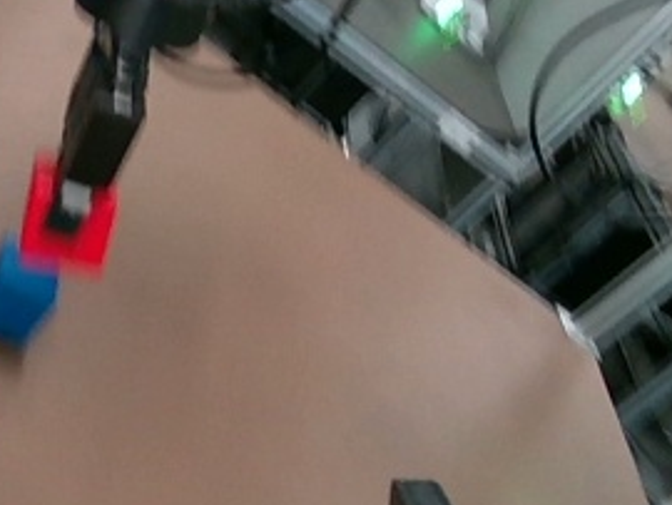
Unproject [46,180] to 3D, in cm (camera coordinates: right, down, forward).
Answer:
(-18.3, -4.5, 59.3)

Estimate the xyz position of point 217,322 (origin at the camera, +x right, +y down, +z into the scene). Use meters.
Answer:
(-0.115, 0.066, 0.938)

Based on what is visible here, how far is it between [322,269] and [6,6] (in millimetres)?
493

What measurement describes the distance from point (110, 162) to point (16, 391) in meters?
0.223

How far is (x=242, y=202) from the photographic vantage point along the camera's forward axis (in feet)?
3.780

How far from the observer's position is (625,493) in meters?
1.314

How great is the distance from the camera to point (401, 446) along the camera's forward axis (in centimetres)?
101.7

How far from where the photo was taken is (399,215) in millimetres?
1479

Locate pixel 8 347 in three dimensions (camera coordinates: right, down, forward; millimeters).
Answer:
(-247, 73, 713)

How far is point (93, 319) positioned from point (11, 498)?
0.211 metres

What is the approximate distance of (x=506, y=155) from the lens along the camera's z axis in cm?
219.9

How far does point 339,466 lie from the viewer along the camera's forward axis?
0.915 metres

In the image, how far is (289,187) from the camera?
127.4 cm

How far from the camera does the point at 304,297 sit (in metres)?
1.096

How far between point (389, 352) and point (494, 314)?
339 millimetres

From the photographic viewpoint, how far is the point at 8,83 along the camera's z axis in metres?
0.969
